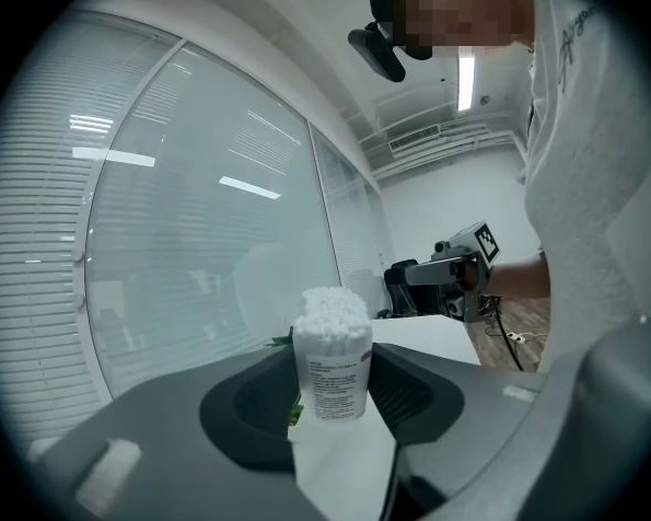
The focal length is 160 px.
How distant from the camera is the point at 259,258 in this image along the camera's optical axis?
59.2cm

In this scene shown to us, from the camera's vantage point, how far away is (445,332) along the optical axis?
41.4 cm

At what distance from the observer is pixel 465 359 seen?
10.11 inches

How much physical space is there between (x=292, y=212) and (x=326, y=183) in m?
0.520

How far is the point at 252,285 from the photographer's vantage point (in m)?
0.544

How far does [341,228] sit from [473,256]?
1.040m

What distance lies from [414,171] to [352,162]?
172.2 centimetres

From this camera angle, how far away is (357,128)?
235.9cm

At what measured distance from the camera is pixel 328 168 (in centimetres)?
125.7

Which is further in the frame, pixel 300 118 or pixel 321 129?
pixel 321 129

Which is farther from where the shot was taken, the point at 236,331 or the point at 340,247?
the point at 340,247

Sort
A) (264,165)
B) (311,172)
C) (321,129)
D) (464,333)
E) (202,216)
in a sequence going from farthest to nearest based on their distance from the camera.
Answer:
(321,129) → (311,172) → (264,165) → (202,216) → (464,333)

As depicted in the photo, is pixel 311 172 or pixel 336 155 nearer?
pixel 311 172

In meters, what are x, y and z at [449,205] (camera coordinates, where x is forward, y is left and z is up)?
(2.422, -2.171, 0.995)

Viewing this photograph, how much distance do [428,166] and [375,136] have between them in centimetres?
115.5

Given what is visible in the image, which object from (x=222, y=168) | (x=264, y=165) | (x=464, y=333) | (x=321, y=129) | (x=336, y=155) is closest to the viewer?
(x=464, y=333)

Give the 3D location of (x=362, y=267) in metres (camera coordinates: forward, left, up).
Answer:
(1.368, -0.313, -0.060)

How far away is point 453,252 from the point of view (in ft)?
0.734

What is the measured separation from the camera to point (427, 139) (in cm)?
201.0

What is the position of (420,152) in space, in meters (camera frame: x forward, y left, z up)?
(2.197, -1.535, 1.782)

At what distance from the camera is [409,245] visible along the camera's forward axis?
2.760 meters

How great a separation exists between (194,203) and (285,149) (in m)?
0.644

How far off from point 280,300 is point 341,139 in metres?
1.999
